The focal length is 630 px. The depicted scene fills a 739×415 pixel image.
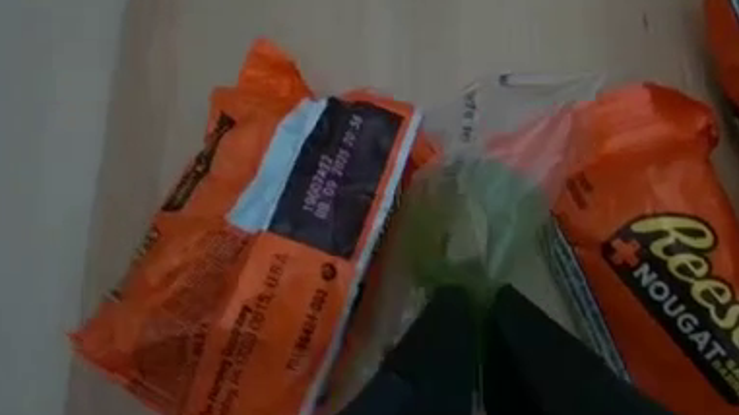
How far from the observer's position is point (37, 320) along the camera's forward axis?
129 millimetres

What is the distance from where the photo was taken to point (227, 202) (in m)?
0.111

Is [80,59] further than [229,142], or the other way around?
[80,59]

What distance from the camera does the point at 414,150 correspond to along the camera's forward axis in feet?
0.376

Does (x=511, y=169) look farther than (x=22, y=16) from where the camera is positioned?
No

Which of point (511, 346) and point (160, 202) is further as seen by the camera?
point (160, 202)

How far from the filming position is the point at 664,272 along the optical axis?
0.102 meters

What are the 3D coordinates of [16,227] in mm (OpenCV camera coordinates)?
(-73, 4, 134)

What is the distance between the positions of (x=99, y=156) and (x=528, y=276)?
92 mm

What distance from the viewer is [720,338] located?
0.098m

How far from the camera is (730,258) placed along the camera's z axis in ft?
0.336

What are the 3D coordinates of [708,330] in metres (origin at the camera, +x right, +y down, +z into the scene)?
(0.054, 0.020, 0.098)

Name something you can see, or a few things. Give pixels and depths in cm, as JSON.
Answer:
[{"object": "pale green candy", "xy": [476, 222], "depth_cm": 11.0}]

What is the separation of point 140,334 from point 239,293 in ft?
0.066

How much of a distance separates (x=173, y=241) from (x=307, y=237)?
2.5cm

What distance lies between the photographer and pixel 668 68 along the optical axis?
0.424 ft

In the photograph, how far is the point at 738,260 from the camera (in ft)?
0.337

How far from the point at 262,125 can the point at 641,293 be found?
0.072 meters
